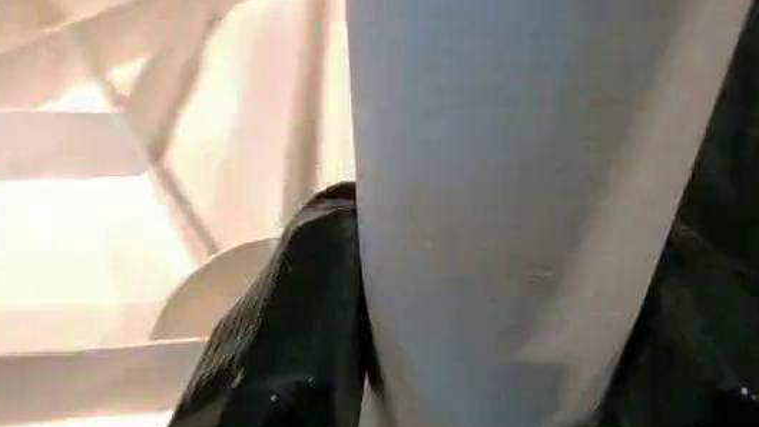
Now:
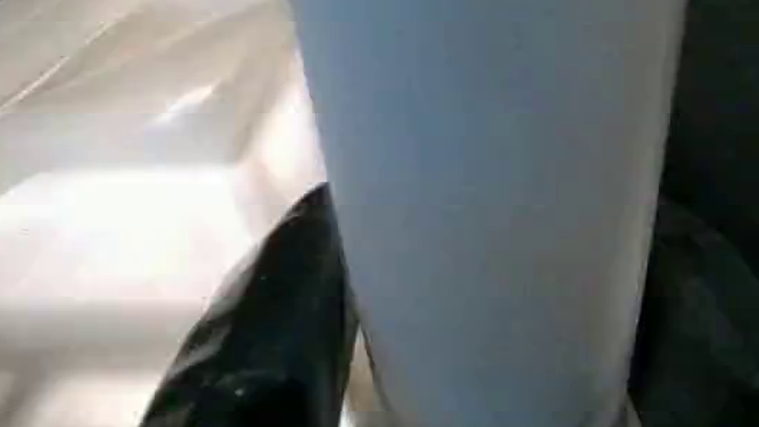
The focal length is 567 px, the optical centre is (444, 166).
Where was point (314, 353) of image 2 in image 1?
on the gripper
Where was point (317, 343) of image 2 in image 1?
on the gripper
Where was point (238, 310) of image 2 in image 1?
on the gripper
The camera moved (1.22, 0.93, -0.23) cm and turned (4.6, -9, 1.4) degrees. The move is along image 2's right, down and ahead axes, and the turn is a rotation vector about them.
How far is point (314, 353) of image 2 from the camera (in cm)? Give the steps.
Same point in image 1: it moves with the camera, so can't triangulate
Depth by eye ~ 6.3 cm
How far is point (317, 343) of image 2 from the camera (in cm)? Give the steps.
Same point in image 1: it moves with the camera, so can't triangulate
Depth by eye ~ 6.4 cm
